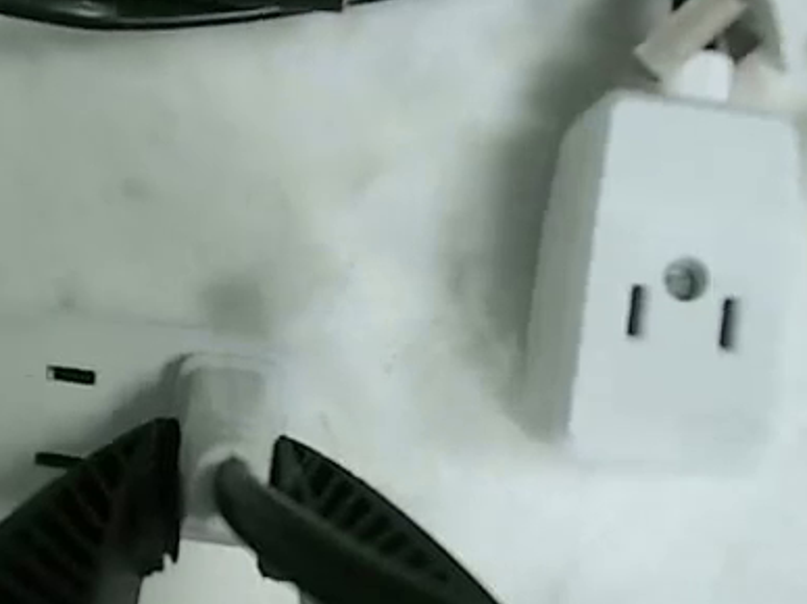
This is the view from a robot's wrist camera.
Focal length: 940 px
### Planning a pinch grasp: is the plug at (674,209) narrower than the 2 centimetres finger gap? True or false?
false

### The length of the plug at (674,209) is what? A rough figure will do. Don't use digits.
five centimetres

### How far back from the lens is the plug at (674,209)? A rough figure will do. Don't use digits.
thirteen centimetres

